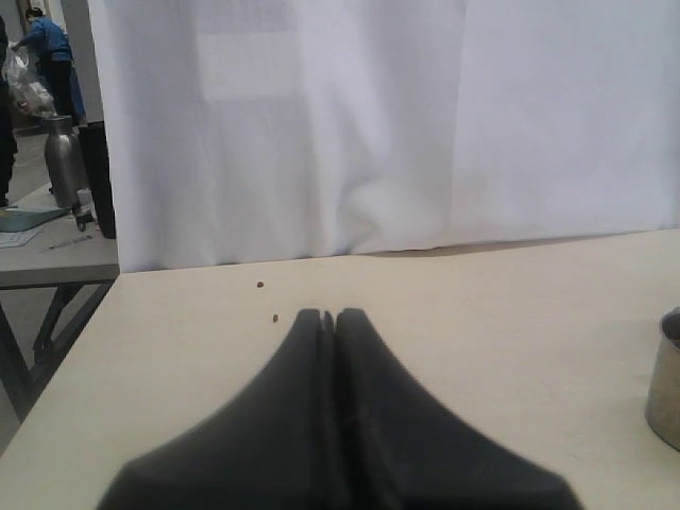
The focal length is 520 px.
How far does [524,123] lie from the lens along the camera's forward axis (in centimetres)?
60.5

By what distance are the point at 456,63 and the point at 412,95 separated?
5.6 cm

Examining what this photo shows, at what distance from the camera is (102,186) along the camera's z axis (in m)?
0.687

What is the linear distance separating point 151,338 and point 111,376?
56 millimetres

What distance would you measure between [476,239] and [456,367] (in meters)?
0.251

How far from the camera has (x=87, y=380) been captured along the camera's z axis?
1.391 feet

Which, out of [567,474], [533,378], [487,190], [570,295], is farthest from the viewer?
[487,190]

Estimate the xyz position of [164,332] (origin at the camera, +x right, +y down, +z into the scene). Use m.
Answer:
(-0.162, 0.094, 0.489)

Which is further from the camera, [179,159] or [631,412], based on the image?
[179,159]

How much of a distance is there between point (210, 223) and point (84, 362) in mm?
206

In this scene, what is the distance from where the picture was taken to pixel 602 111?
0.617 meters

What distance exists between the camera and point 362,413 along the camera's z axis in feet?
0.241

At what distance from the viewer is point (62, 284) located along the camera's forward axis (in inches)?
25.87

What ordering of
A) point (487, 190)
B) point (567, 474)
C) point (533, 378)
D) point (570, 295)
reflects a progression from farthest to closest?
point (487, 190)
point (570, 295)
point (533, 378)
point (567, 474)

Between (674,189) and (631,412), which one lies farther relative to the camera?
(674,189)

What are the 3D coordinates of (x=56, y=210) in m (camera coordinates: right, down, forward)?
(-0.432, -0.031, 0.812)

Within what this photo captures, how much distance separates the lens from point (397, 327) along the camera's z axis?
1.601 feet

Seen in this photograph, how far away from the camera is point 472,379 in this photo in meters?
0.417

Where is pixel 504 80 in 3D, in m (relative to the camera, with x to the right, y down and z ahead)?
(0.184, -0.167, 0.582)

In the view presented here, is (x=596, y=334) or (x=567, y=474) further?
(x=596, y=334)

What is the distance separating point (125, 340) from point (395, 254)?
31.8 cm

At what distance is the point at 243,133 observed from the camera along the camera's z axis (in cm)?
56.5

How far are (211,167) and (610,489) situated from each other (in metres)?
0.456
